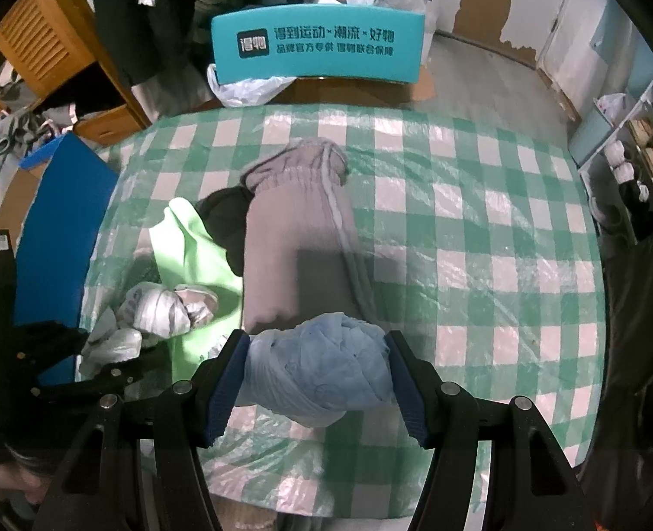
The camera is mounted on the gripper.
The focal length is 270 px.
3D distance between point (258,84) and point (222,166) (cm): 22.6
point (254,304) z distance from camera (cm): 18.6
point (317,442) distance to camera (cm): 17.7
